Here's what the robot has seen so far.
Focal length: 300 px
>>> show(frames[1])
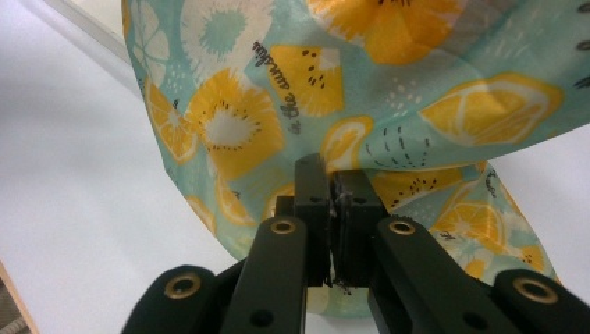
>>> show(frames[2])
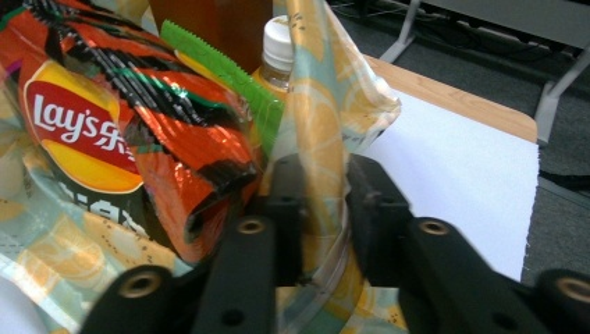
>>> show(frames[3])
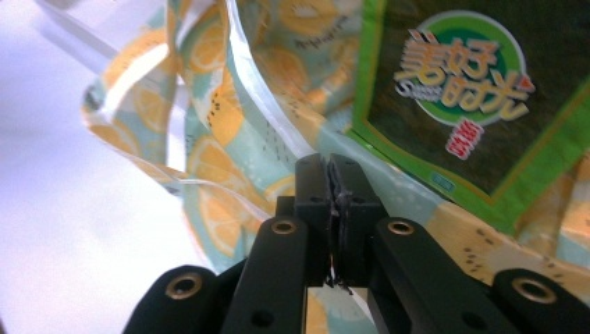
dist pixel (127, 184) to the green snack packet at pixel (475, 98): 22.0cm
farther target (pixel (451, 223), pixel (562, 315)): Pixel (451, 223)
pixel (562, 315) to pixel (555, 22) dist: 9.0cm
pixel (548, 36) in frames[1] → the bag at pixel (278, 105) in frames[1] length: 6.7cm
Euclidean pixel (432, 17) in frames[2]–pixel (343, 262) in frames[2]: 215.4cm
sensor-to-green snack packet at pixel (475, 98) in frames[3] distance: 12.6cm
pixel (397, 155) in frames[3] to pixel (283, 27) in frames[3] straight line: 12.5cm
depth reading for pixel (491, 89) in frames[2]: 146.4cm
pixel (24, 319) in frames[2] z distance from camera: 21.3cm
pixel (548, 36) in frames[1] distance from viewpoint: 6.3cm
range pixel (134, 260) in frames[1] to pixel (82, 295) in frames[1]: 3.4cm
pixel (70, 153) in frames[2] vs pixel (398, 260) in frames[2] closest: Pixel (398, 260) in frames[2]
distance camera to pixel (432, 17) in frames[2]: 184.2cm
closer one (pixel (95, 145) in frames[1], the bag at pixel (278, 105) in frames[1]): The bag at pixel (278, 105) in frames[1]
